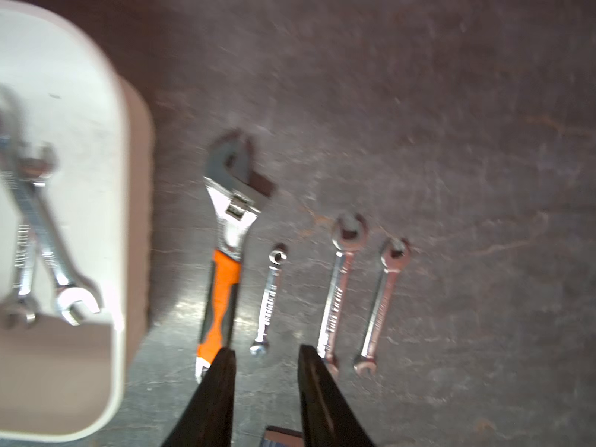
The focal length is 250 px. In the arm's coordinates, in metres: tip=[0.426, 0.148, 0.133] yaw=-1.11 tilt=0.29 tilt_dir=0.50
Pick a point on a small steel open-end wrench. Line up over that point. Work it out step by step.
Small steel open-end wrench: at (398, 253)
Spot straight below the gripper: (266, 260)
Gap right in the image ≈ 0.110 m
Gap up in the image ≈ 0.006 m
Image right, in the arm's axes = (cos(yaw), sin(yaw)) = (cos(-1.11), sin(-1.11)) = (0.445, -0.896)
Image up, in the arm's axes = (-sin(yaw), cos(yaw)) = (0.896, 0.445)
Move = gap right · image right + gap up · image up = 0.110 · (0.445, -0.896) + 0.006 · (0.896, 0.445) = (0.054, -0.096) m
Target = tip + move = (0.426, 0.148) + (0.054, -0.096) = (0.480, 0.052) m
Distance to move = √(0.054² + (-0.096)²) = 0.110 m
Lined up already (within 0.02 m)? 0.110 ≥ 0.02, so no
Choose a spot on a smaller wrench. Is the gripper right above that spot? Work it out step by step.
Smaller wrench: at (278, 255)
Spot straight below the gripper: (266, 260)
Gap right in the image ≈ 0.010 m
Gap up in the image ≈ 0.004 m
Image right, in the arm's axes = (cos(yaw), sin(yaw)) = (cos(-1.11), sin(-1.11)) = (0.445, -0.896)
Image up, in the arm's axes = (-sin(yaw), cos(yaw)) = (0.896, 0.445)
Move = gap right · image right + gap up · image up = 0.010 · (0.445, -0.896) + 0.004 · (0.896, 0.445) = (0.008, -0.007) m
Target = tip + move = (0.426, 0.148) + (0.008, -0.007) = (0.434, 0.141) m
Distance to move = √(0.008² + (-0.007)²) = 0.011 m
Lined up (within 0.02 m)? 0.011 < 0.02, so yes
